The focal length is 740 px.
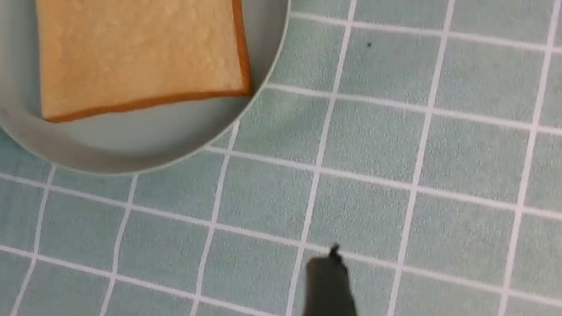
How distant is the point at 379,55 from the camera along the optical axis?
379 millimetres

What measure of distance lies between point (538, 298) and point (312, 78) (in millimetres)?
149

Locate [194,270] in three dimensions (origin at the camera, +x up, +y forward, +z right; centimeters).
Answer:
(-5.8, 38.4, -4.5)

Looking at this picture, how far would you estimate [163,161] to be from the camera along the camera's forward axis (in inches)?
15.34

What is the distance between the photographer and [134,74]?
38.3 centimetres

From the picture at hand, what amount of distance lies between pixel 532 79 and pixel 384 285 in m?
0.121

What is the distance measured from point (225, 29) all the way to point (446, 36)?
0.360 ft

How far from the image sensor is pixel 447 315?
0.359m

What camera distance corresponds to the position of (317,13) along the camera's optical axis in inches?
15.26

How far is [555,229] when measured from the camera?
35.5cm

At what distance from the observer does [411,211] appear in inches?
14.50

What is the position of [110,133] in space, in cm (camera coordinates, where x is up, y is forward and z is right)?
(1.4, 40.1, -9.3)

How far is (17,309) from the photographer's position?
40.0cm

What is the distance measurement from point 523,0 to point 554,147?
0.073 m

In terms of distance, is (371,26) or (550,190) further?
(371,26)

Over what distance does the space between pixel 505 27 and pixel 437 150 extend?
6.8cm

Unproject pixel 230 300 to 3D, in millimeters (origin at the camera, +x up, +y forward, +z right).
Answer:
(-72, 379, -26)

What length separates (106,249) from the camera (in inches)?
15.53

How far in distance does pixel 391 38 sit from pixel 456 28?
3.2 cm

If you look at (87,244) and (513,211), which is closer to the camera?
(513,211)

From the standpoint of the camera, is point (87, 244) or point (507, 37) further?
point (87, 244)
